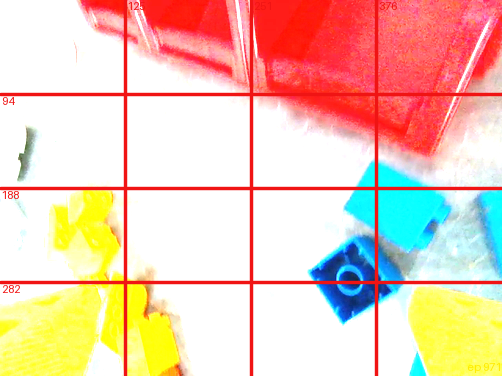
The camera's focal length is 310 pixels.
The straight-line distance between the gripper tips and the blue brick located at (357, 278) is 85mm.
